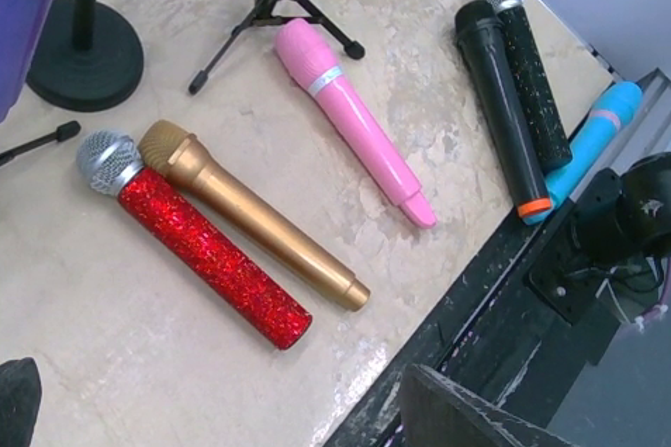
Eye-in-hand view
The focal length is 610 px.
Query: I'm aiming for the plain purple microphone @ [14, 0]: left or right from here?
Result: left
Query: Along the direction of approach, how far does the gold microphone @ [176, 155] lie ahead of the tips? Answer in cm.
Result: approx. 31.9 cm
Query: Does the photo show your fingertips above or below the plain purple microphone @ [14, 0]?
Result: below
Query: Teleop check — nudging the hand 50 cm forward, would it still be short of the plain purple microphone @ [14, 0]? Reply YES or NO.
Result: NO
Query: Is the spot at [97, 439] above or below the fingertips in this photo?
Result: below
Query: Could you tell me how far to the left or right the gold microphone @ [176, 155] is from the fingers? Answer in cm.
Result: left: 5.1 cm
